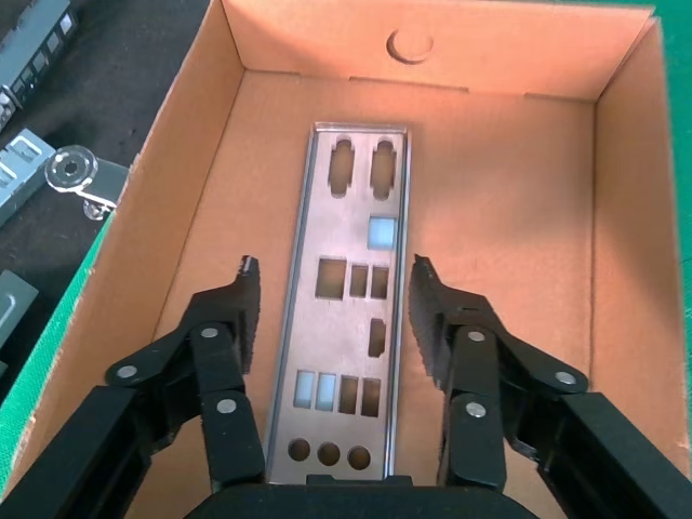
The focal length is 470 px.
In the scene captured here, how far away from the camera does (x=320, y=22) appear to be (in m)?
0.240

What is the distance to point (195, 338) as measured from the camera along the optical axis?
115 millimetres

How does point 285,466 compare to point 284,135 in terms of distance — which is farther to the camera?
point 284,135

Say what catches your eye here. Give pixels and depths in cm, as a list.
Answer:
- cardboard box (461, 49): 24.1 cm

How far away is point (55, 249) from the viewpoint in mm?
306

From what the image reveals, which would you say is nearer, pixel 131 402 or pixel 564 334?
pixel 131 402

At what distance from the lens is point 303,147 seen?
0.842ft

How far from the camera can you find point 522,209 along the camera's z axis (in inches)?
9.35

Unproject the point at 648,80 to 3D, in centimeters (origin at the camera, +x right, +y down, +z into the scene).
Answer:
(12.9, -7.7, 21.0)

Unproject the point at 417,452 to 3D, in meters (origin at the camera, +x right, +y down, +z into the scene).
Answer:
(0.030, 0.080, 0.197)

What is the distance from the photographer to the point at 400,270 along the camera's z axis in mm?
226

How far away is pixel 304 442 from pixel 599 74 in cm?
22.7

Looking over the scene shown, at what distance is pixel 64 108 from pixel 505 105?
328mm

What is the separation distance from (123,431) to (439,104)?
230 millimetres

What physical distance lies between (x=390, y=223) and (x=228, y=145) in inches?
3.99

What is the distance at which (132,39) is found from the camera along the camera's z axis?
38.6 cm

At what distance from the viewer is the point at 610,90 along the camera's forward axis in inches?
9.59

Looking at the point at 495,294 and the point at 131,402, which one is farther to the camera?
the point at 495,294
